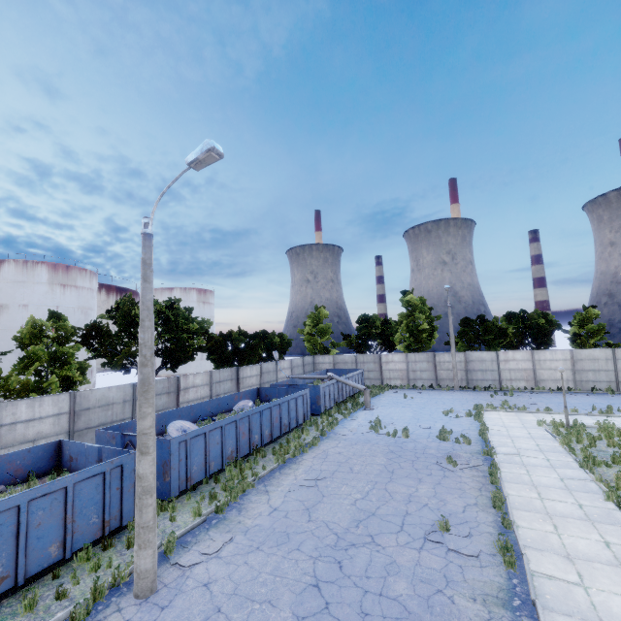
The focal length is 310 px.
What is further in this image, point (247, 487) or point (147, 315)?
point (247, 487)

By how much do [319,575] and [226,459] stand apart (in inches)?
298

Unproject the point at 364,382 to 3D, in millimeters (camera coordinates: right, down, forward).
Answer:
(5826, 7821, 33594)

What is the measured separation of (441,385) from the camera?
107ft

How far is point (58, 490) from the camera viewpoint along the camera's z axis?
8.18m

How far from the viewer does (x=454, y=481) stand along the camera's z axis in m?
11.9

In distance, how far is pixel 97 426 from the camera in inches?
615

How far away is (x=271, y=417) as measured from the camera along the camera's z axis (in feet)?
56.7

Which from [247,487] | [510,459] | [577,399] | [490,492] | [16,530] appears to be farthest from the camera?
[577,399]

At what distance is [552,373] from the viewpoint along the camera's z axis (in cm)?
2880

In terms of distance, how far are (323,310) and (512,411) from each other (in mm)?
24051

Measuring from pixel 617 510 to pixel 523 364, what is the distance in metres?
23.1

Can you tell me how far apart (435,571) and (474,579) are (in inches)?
33.5

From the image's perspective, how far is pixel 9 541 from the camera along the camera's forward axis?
7234 mm

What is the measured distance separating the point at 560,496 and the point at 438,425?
8.96 m

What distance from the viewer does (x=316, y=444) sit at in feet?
54.5

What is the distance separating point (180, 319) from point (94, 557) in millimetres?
17544

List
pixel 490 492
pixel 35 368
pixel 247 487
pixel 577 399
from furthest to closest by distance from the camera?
pixel 577 399
pixel 35 368
pixel 247 487
pixel 490 492

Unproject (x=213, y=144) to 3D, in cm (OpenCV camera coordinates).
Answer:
(-220, -379, 707)

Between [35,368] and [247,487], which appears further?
[35,368]

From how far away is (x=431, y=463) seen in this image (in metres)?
13.7

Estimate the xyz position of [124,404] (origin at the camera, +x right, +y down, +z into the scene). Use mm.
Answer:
(-10127, 5103, 16922)

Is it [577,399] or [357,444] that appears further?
[577,399]
